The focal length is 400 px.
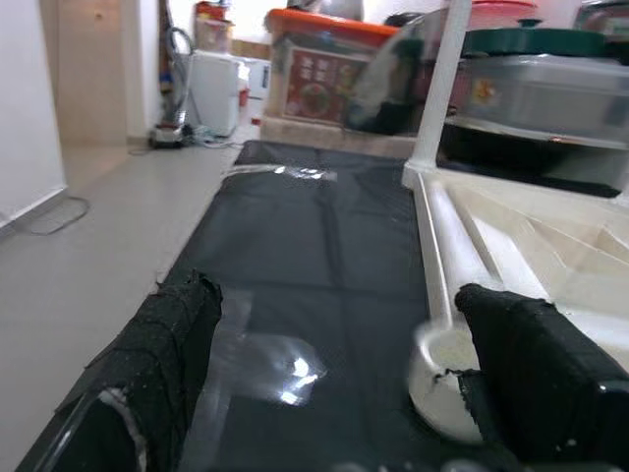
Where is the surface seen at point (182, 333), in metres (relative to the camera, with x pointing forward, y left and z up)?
(0.076, 0.026, -0.018)

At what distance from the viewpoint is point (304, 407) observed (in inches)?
8.88

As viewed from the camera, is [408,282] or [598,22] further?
[598,22]

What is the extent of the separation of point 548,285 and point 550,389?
13.83 inches

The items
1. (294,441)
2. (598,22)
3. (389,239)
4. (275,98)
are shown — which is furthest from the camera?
(275,98)

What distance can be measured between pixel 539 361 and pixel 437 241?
0.302 metres

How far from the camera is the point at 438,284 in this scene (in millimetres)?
306

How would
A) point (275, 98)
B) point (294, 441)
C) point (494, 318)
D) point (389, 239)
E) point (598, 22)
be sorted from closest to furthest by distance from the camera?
point (494, 318) → point (294, 441) → point (389, 239) → point (598, 22) → point (275, 98)

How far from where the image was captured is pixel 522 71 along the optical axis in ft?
2.601

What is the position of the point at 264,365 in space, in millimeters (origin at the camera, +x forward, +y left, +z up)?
(251, 33, -81)

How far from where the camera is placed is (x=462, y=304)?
10.6cm

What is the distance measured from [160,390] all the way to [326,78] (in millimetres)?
1164

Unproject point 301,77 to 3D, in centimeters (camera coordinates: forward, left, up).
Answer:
(112.8, 4.7, 44.9)

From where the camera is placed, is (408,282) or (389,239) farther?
(389,239)

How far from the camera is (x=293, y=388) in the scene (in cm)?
23.7

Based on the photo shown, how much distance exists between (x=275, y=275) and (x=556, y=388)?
0.294 meters

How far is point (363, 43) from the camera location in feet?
3.609

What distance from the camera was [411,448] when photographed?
0.211m

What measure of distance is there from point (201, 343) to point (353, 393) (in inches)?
6.89

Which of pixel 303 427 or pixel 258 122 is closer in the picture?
pixel 303 427

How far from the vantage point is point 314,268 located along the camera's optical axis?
0.371m

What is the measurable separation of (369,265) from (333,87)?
873 millimetres

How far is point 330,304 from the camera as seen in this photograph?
0.323 meters
